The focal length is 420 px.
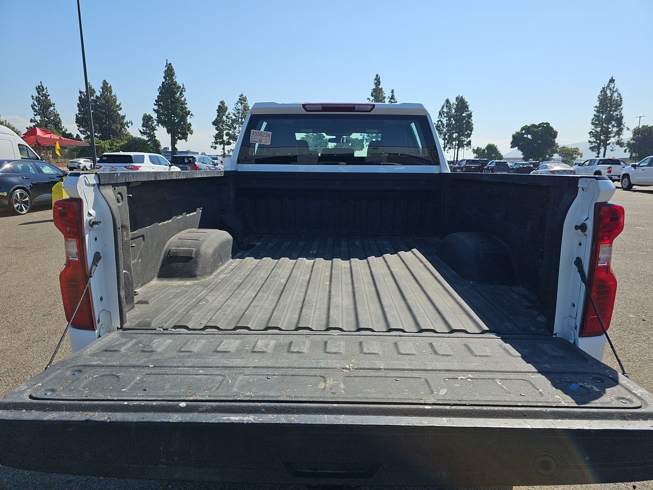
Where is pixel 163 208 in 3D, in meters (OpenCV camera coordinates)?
(-1.16, -0.26, 3.00)

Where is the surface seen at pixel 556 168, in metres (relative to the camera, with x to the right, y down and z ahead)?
(16.08, -5.31, 29.33)

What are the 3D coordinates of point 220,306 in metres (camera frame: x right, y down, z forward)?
(-0.65, 0.38, 2.59)

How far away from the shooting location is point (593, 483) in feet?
4.65

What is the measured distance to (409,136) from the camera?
15.1 feet

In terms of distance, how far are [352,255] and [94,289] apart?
7.33 ft

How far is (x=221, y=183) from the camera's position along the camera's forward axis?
13.6 feet

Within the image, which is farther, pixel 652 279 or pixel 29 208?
pixel 29 208

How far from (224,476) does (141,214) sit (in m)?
1.73

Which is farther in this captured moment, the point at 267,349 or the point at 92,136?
the point at 92,136

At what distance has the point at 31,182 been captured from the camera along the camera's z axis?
13.6m

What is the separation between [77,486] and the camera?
2.38 m

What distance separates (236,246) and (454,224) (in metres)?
2.15

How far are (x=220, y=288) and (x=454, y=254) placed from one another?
185cm

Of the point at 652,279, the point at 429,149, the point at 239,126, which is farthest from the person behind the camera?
the point at 239,126

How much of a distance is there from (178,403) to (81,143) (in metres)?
39.5

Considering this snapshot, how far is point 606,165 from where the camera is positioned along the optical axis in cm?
3238

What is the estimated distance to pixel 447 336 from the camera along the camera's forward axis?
7.17 feet

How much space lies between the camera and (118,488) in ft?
7.73

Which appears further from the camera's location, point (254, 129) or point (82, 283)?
point (254, 129)

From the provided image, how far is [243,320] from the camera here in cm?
238

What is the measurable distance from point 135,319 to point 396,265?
2044mm

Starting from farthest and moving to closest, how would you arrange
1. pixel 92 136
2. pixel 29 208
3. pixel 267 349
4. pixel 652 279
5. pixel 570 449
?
pixel 92 136 → pixel 29 208 → pixel 652 279 → pixel 267 349 → pixel 570 449
